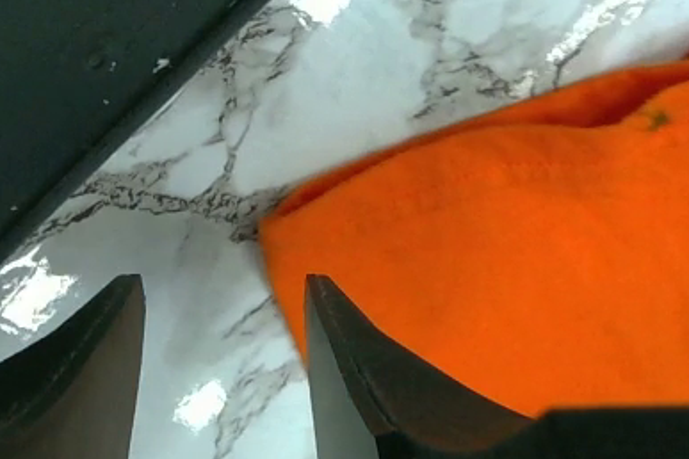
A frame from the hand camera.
Prompt: The orange cloth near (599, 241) on the left side of the tool? Write 1 for yes and 0 for no.
Response: 0

Prompt: How far forward, along the gripper's axis, is the orange cloth from the tips of the jaws?
Response: Around 3.1 cm

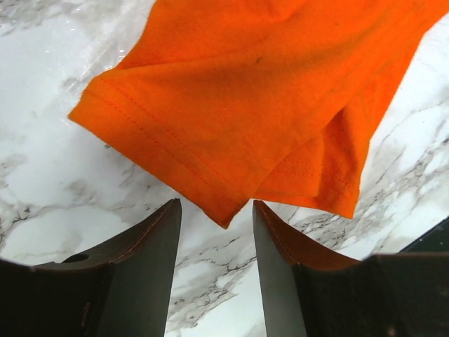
Prompt: The orange cloth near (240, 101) on the left side of the tool? Write 1 for yes and 0 for no.
Response: 0

Prompt: How far forward, along the gripper's axis, is the orange cloth from the tips of the jaws?
Response: Around 2.5 cm

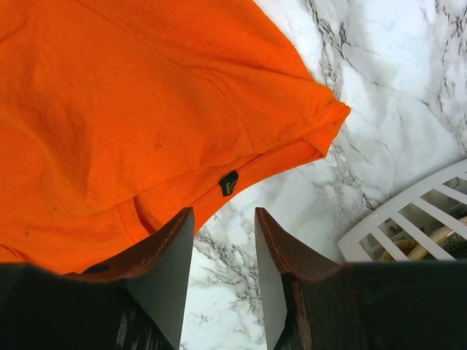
Prompt: The orange cloth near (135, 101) on the left side of the tool? Write 1 for yes and 0 for no.
Response: 1

Prompt: How far forward, along the gripper's axis, is the orange cloth from the tips of the jaws?
Response: Around 8.6 cm

